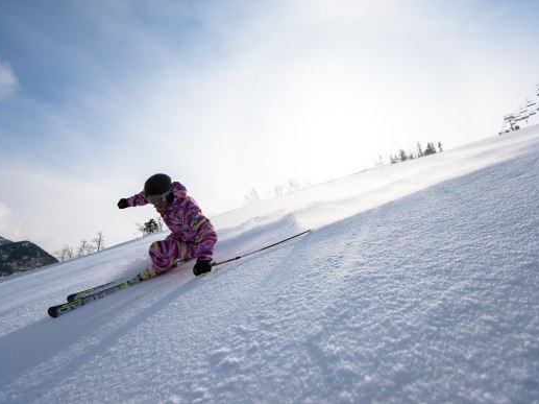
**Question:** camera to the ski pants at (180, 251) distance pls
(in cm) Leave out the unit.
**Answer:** 300.3

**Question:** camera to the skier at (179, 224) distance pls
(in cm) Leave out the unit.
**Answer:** 305.2

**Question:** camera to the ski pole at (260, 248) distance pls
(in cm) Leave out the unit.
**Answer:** 262.8

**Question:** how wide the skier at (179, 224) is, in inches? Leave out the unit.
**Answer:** 21.8

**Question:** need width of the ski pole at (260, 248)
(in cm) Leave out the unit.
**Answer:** 1.6

